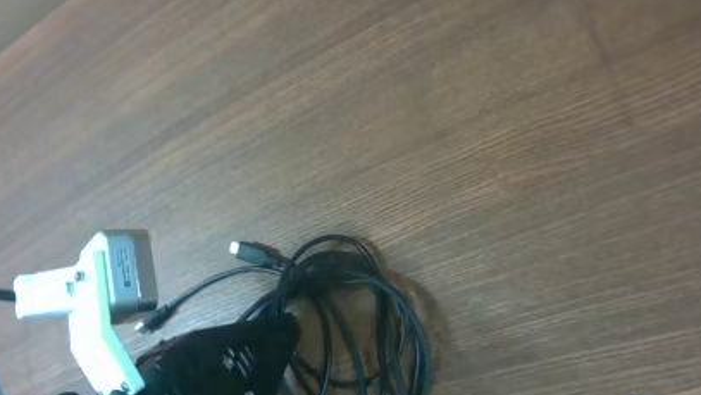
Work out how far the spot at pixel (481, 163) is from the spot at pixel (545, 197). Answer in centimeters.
4.2 centimeters.
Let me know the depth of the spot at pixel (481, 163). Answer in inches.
12.6 inches.
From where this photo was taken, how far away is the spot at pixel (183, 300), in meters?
0.395 meters.
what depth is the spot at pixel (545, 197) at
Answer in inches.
11.7 inches.
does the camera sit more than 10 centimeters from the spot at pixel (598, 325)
Yes.
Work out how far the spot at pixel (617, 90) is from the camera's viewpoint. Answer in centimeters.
29.5 centimeters.
